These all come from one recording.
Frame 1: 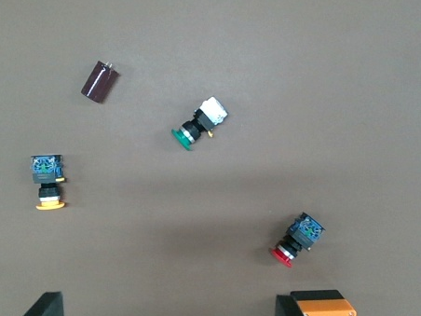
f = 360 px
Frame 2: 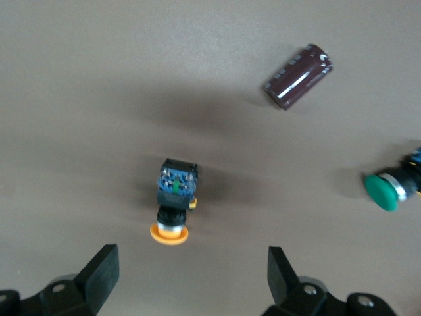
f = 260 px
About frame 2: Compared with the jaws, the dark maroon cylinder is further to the right in the image.
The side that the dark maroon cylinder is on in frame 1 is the left.
